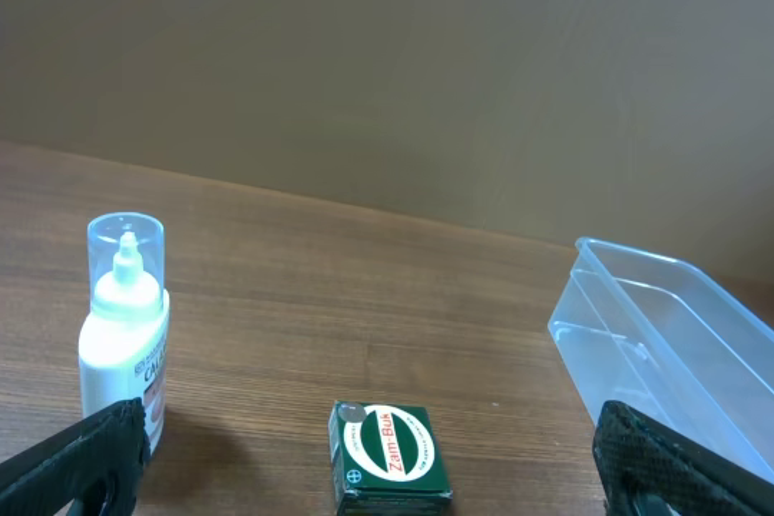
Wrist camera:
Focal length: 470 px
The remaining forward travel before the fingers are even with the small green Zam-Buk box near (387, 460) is 11 cm.
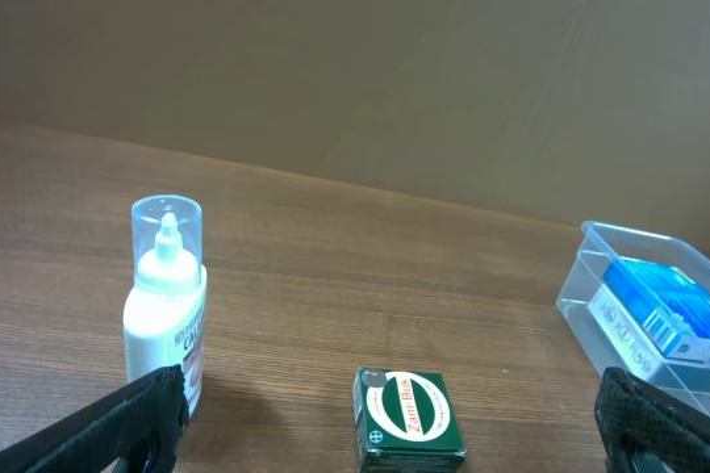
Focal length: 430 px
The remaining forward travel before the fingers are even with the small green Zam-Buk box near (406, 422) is 11 cm.
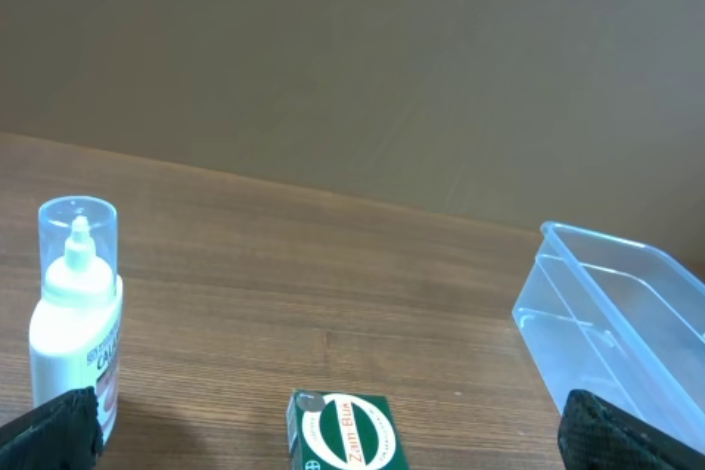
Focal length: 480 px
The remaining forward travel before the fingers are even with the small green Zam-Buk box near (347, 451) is 11 cm.
